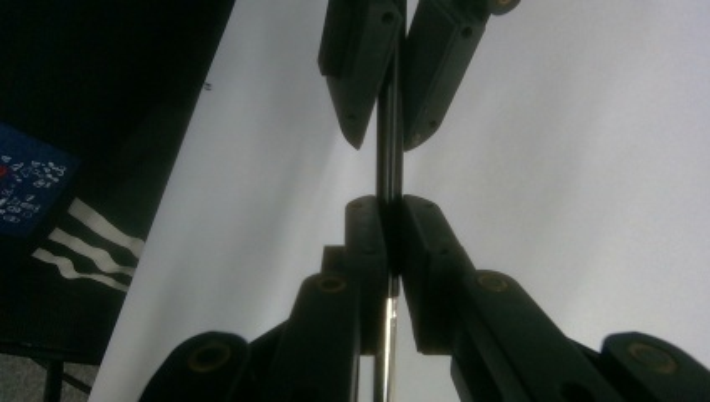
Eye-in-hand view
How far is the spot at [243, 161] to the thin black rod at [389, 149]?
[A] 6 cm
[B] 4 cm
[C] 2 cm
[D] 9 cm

[D] 9 cm

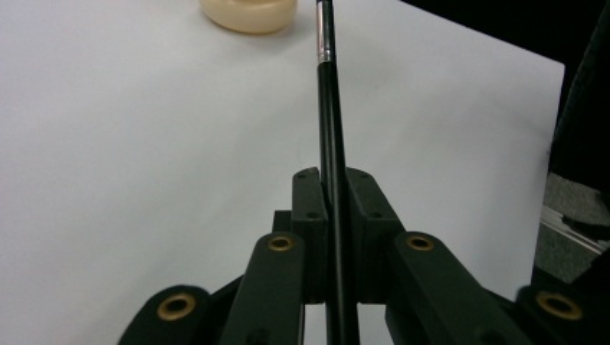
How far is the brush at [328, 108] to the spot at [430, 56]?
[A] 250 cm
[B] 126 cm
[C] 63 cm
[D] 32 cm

[D] 32 cm

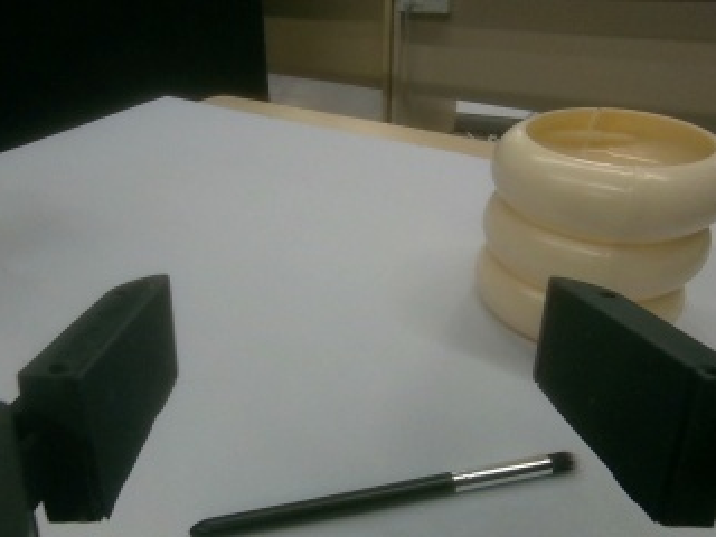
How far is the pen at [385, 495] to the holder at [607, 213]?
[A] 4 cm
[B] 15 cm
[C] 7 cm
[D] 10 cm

[B] 15 cm

